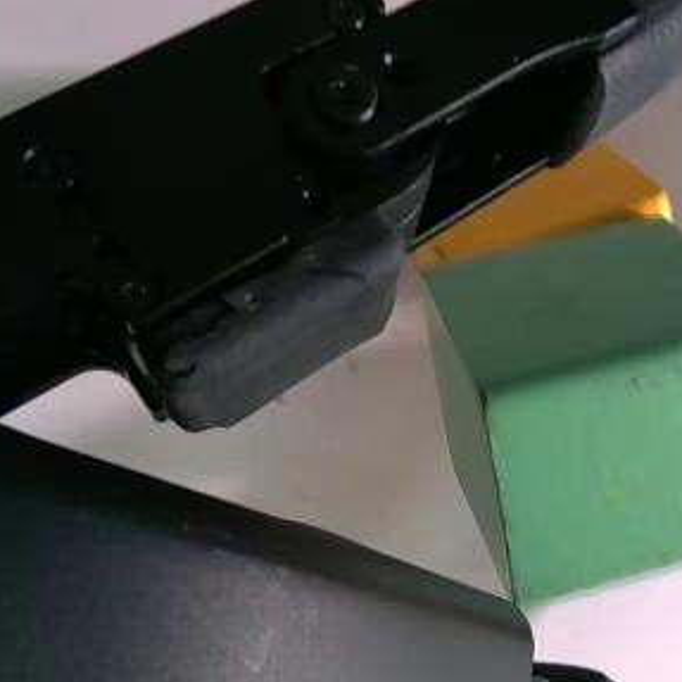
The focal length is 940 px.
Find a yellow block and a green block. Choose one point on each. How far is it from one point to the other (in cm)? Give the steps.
Yellow block: pixel (602, 188), depth ≈ 19.5 cm
Green block: pixel (607, 364), depth ≈ 14.4 cm
Offset in the image plane ≈ 3.8 cm
Depth offset = 19.5 - 14.4 = 5.1 cm
Total distance = √(offset in the image plane² + depth offset²) = √(3.8² + 5.1²) = 6.4 cm
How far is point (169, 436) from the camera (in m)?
0.30
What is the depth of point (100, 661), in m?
0.06
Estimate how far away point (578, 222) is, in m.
0.19
